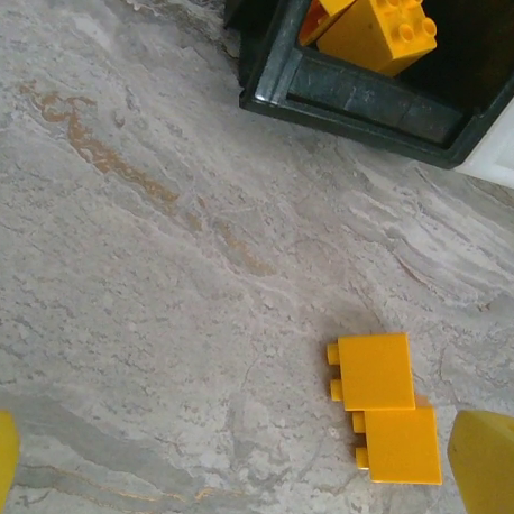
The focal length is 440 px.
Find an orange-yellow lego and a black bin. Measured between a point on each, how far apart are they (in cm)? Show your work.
Orange-yellow lego: at (382, 36), depth ≈ 19.2 cm
Black bin: at (429, 115), depth ≈ 19.8 cm
Offset across the image ≈ 4.0 cm
Depth offset = 19.8 − 19.2 = 0.6 cm
Straight-line distance = √(offset across the image² + depth offset²) = √(4.0² + 0.6²) = 4.0 cm
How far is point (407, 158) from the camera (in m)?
0.24
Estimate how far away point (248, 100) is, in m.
0.17
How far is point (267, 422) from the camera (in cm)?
18.7
